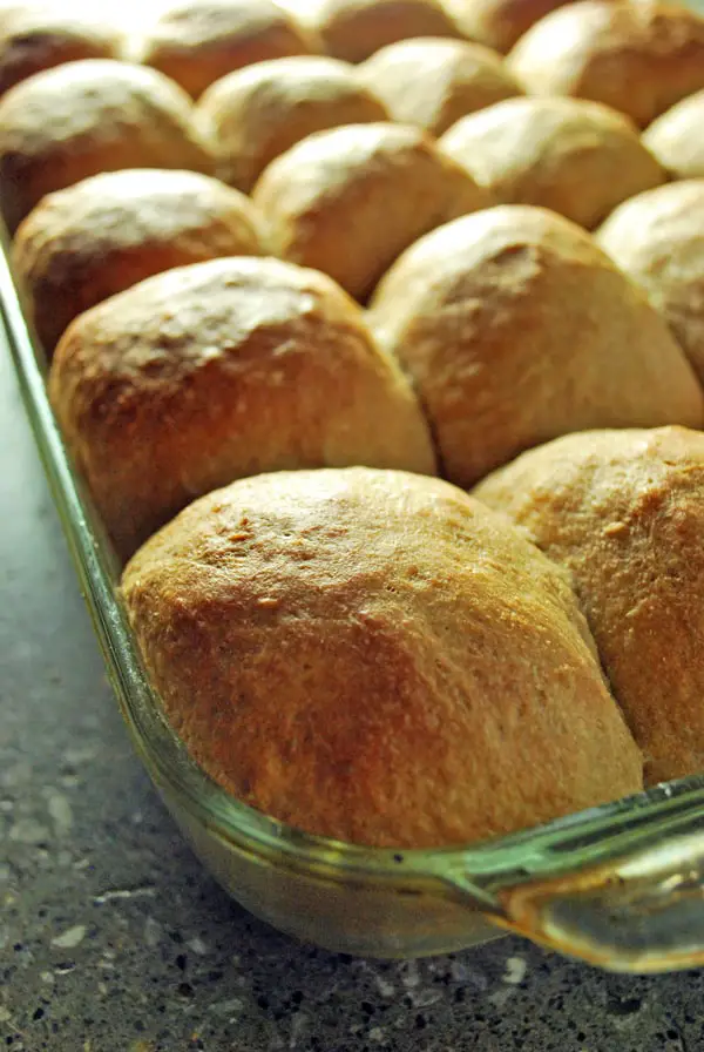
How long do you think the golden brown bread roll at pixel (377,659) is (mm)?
70 millimetres
